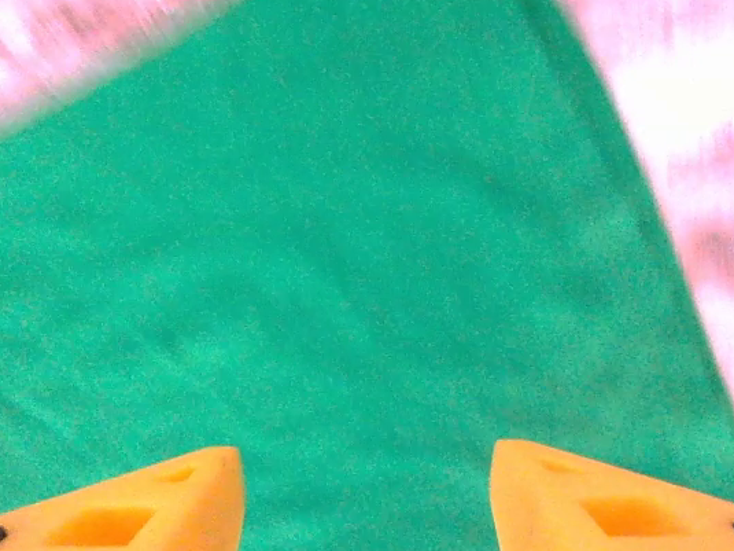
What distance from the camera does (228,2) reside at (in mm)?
220

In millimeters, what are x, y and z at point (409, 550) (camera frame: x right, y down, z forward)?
(18, 116, 228)

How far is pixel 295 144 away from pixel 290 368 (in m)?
0.09

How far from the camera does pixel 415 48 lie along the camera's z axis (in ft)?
0.66

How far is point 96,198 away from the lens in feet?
0.81

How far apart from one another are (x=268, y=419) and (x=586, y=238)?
151 mm

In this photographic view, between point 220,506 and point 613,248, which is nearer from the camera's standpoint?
point 220,506

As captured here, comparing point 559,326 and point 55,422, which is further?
point 55,422

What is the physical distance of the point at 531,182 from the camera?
0.20 metres

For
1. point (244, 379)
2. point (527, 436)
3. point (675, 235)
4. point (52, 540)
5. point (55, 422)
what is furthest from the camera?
point (55, 422)

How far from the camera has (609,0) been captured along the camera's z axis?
18.4 centimetres

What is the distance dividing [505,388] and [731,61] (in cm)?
13.8

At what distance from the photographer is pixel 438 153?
0.669 ft

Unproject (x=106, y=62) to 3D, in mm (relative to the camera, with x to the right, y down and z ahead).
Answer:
(-118, -97, 238)

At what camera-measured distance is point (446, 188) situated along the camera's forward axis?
205 millimetres

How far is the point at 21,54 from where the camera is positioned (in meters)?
0.25

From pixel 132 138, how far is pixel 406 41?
0.13m

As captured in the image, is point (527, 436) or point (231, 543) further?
point (527, 436)

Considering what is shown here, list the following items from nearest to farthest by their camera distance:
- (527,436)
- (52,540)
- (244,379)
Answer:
(52,540) < (527,436) < (244,379)

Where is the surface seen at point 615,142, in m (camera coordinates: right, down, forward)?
(0.088, -0.047, 0.188)

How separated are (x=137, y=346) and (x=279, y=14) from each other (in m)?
0.16

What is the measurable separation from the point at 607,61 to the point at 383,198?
0.09 metres

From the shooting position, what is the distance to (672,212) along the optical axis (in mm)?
187
